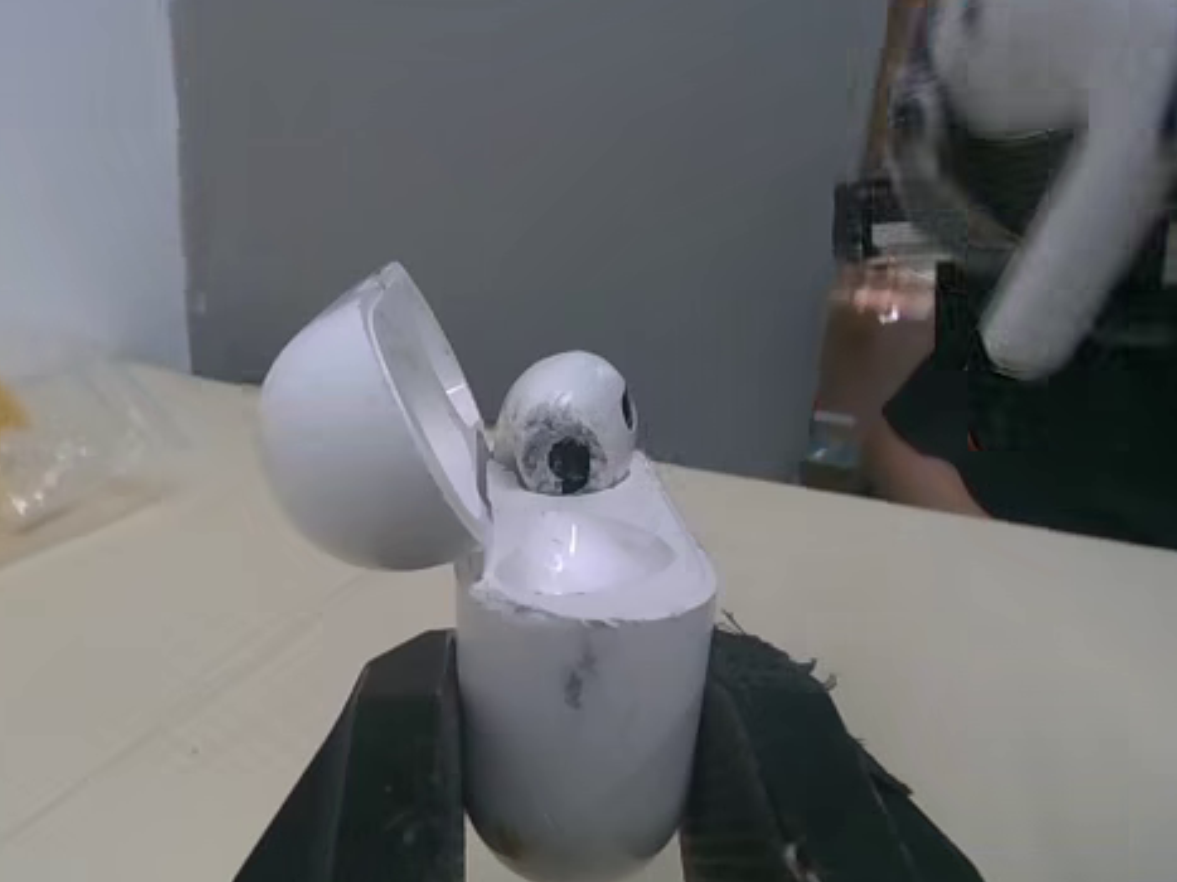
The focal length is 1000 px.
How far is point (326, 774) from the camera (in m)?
0.07
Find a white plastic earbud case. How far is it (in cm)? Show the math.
Position in the image: (588, 590)
Opposite edges: (358, 288), (678, 819)
Size in pixels = √((678 − 358)² + (819 − 288)²) = 620 px
True size ≈ 4.9 cm
Depth = focal length × true size ÷ size in pixels = 1000 × 4.9 ÷ 620 = 7.9 cm
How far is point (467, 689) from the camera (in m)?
0.08
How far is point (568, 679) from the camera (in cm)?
7.3
